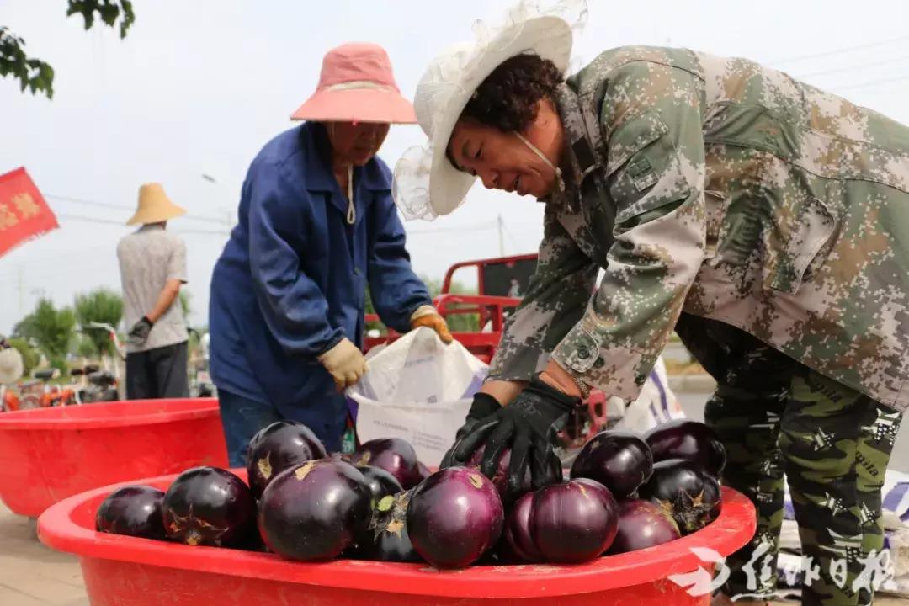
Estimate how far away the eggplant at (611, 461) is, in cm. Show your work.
Edge pixels: (583, 447), (649, 478)
Physical size: about 17.4 cm
Size in pixels = sqrt((649 - 583)^2 + (478 - 447)^2) = 73 px
Focal length: about 830 px
Depth = focal length * physical size / size in pixels = 830 * 17.4 / 73 = 197.8 cm
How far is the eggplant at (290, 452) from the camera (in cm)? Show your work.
Edge pixels: (250, 488), (323, 444)
Physical size: about 20.7 cm
Size in pixels = sqrt((323 - 250)^2 + (488 - 444)^2) = 85 px
Depth = focal length * physical size / size in pixels = 830 * 20.7 / 85 = 202.1 cm
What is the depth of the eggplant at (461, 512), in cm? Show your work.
Edge pixels: (454, 466), (454, 569)
Physical size: about 19.5 cm
Size in pixels = 569 - 466 = 103 px
Depth = focal length * physical size / size in pixels = 830 * 19.5 / 103 = 157.1 cm
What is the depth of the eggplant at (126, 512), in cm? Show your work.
Edge pixels: (95, 517), (162, 516)
Physical size: about 14.7 cm
Size in pixels = sqrt((162 - 95)^2 + (517 - 516)^2) = 67 px
Depth = focal length * physical size / size in pixels = 830 * 14.7 / 67 = 182.1 cm
